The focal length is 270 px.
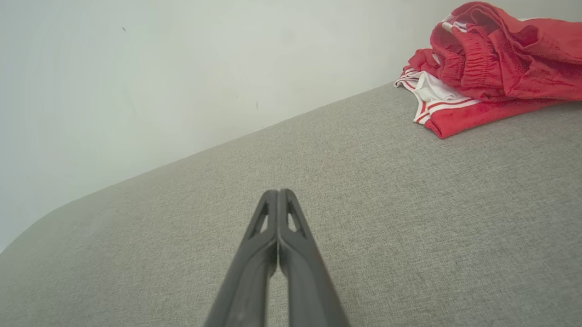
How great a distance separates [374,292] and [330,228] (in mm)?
63

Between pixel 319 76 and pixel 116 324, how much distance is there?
1.804 feet

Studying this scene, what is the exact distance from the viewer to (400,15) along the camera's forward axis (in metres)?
0.55

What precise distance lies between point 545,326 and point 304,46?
22.16 inches

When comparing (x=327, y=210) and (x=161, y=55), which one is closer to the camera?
(x=327, y=210)

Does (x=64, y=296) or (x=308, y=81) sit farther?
(x=308, y=81)

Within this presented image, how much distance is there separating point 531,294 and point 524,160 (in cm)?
11.6

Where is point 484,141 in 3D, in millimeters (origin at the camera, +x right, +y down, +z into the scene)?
(172, -19, 238)

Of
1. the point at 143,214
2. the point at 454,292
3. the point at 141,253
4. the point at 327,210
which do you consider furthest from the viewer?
the point at 143,214

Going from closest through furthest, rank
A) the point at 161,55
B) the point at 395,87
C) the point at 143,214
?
the point at 143,214, the point at 395,87, the point at 161,55

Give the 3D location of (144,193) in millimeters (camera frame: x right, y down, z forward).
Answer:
(-223, 45, 401)

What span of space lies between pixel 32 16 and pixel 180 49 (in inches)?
12.25

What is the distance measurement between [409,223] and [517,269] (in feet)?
0.22

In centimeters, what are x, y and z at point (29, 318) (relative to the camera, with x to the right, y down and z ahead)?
(-28.6, 16.8, 26.0)

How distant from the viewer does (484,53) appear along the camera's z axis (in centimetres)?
25.4

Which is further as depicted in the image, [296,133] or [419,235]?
[296,133]

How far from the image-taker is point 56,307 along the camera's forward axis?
0.844 feet

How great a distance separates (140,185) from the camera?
440mm

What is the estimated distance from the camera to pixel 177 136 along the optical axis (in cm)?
66.7

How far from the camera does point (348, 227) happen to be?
212 millimetres

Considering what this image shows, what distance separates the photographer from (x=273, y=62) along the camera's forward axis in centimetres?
58.9

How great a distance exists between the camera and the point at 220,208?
290 millimetres

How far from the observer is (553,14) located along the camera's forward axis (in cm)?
53.3
